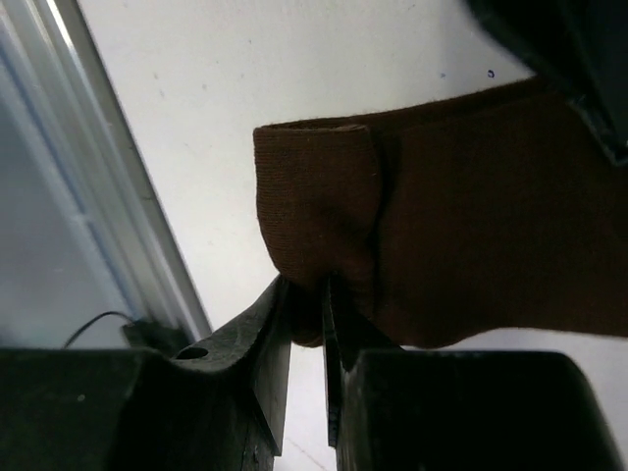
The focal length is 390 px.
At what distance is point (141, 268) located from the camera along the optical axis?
253mm

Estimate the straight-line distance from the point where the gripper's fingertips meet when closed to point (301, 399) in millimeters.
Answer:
118

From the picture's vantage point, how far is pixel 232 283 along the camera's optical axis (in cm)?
21.3

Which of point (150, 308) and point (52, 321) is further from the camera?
point (52, 321)

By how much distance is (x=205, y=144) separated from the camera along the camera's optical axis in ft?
0.57

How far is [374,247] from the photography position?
13.7 cm

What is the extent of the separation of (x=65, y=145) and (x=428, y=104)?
0.715 feet

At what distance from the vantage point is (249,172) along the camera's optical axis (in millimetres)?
169

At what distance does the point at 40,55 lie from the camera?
200 mm

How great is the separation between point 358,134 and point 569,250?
7.2cm

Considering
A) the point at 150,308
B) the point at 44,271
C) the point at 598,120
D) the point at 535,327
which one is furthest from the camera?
the point at 44,271

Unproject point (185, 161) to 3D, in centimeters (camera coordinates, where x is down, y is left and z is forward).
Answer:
(-3.5, 6.6, 18.6)

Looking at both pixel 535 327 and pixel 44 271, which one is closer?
pixel 535 327

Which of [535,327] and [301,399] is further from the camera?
[301,399]

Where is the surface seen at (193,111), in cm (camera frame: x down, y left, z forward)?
(-5.4, 5.6, 16.9)

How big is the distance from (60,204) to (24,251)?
0.401ft

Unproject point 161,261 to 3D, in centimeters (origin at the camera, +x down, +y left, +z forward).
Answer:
(1.7, 9.9, 23.7)

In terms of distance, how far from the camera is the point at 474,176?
11.6 centimetres

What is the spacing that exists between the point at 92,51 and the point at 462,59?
0.17 metres

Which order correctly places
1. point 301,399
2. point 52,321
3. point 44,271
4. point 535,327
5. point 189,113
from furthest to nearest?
point 52,321 > point 44,271 > point 301,399 > point 189,113 > point 535,327

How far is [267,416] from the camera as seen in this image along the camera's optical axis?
3.18 inches

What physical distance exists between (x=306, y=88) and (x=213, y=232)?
96 mm

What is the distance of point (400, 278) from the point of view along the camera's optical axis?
138 mm

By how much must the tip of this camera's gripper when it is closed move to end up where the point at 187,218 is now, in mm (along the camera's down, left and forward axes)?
(-27, 66, 57)

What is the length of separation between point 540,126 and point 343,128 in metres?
0.06

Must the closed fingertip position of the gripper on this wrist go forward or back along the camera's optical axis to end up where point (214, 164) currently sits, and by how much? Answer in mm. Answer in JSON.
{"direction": "forward", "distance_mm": 28}

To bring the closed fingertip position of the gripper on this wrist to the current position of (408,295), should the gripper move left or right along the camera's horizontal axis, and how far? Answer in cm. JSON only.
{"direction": "right", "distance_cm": 3.7}
